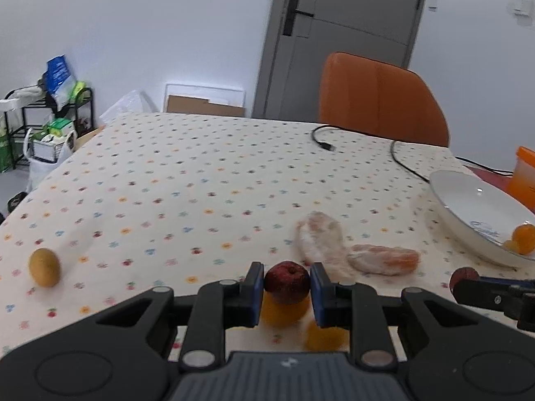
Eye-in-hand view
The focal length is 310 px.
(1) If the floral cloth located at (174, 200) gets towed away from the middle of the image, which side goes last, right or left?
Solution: Right.
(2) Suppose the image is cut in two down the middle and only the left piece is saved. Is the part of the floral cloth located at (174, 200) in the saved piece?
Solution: Yes.
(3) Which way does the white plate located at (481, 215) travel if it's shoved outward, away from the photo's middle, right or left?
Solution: Right.
